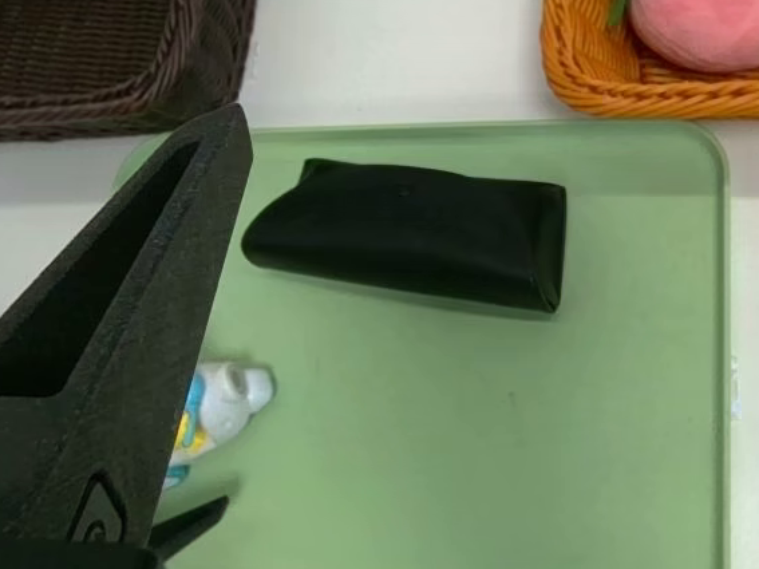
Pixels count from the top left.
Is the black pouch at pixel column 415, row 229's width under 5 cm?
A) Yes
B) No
B

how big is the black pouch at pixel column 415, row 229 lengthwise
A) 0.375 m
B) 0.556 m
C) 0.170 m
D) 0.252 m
C

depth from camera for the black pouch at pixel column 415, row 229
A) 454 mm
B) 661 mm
A

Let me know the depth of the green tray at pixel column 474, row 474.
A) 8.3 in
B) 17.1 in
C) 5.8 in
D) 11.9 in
B

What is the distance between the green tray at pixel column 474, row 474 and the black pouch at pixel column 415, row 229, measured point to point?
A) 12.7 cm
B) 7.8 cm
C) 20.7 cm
A

